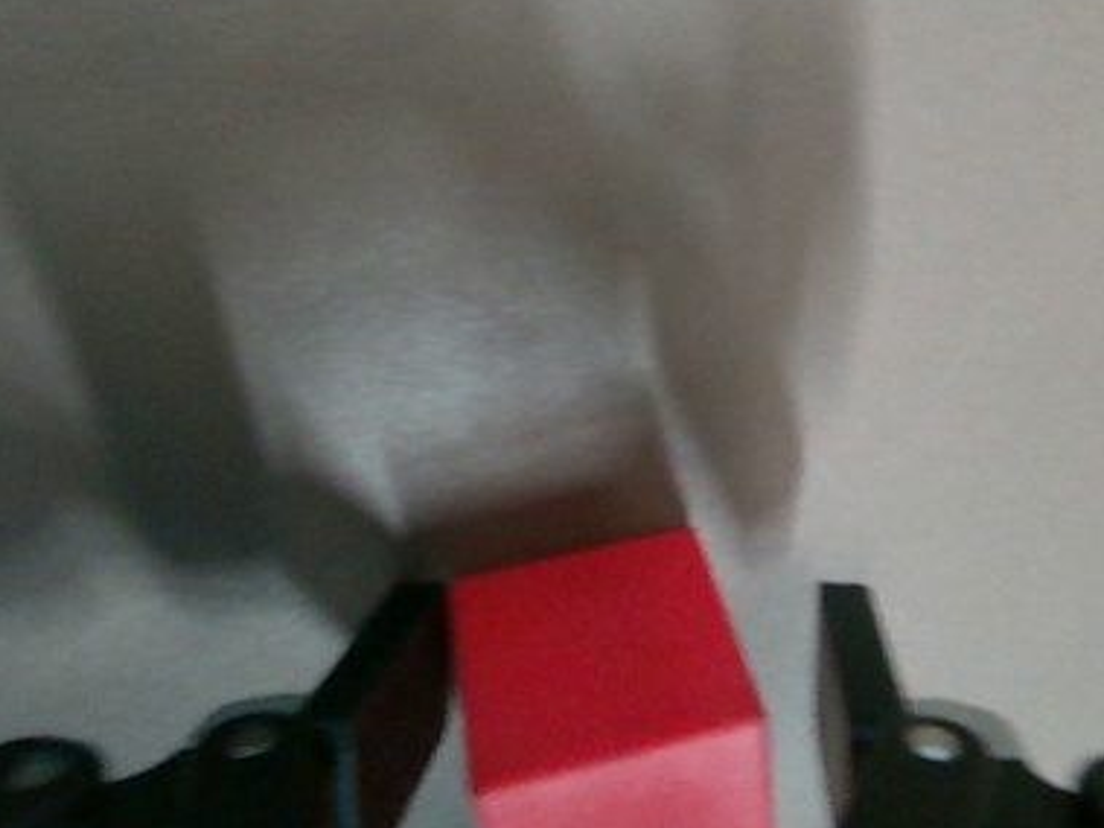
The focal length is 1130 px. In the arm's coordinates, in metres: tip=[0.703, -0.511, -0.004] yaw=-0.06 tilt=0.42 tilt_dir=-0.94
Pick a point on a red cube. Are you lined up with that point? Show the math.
Red cube: at (610, 744)
Spot straight below the gripper: (625, 687)
Error right in the picture ~ -0.008 m
Error up in the picture ~ 0.024 m (measured parallel to the ground, though from here the point appears below the landing spot)
Picture right, in the arm's axes = (cos(yaw), sin(yaw)) = (cos(-0.06), sin(-0.06)) = (0.998, -0.060)
Picture up, in the arm's axes = (-sin(yaw), cos(yaw)) = (0.060, 0.998)
Move = error right * picture right + error up * picture up = -0.008 * (0.998, -0.060) + 0.024 * (0.060, 0.998) = (-0.007, 0.024) m
Goal = tip + move = (0.703, -0.511) + (-0.007, 0.024) = (0.696, -0.487) m
Length of the move = sqrt((-0.007)**2 + 0.024**2) = 0.025 m
Lined up (within 0.02 m)? 0.025 >= 0.02, so no
